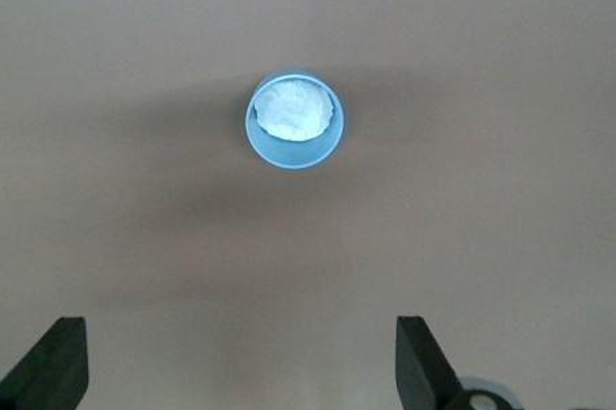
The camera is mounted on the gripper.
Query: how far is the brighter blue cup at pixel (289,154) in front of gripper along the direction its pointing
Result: 32.3 cm
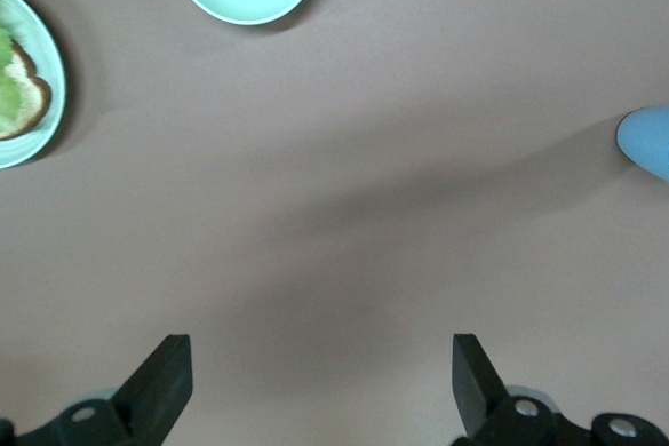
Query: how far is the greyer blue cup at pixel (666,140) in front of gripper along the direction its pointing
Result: 24.4 cm
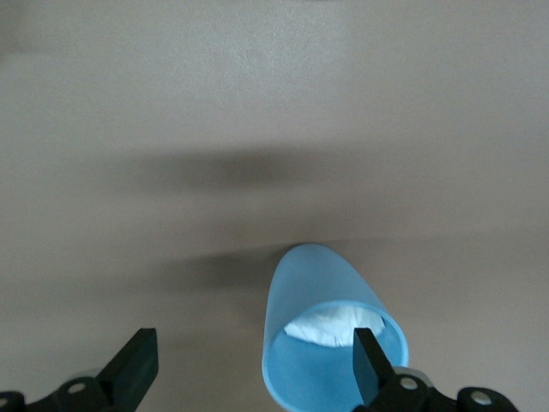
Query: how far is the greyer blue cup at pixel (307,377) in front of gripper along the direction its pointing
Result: 4.8 cm
